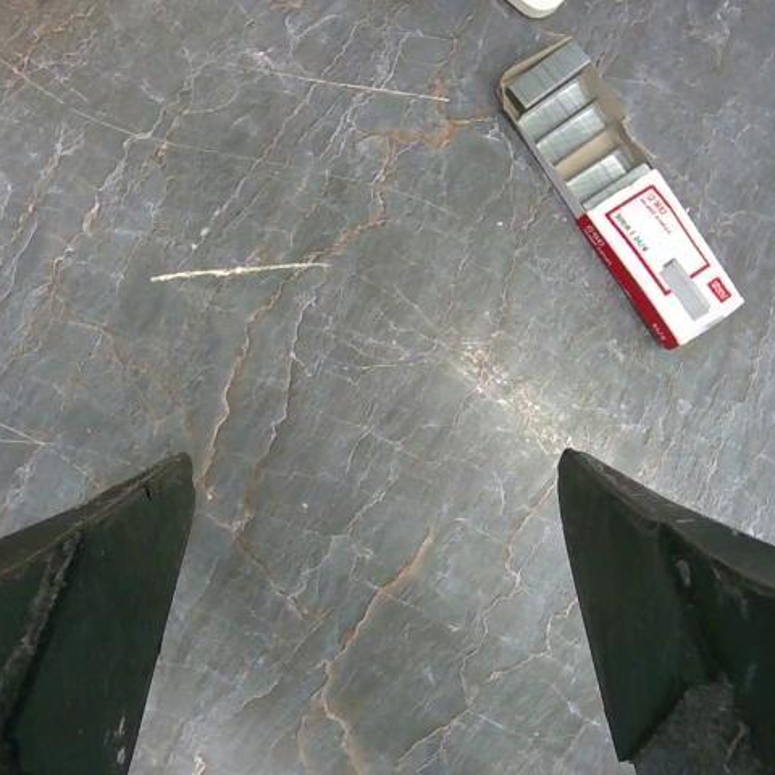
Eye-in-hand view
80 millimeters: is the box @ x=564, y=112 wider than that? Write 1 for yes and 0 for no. 0
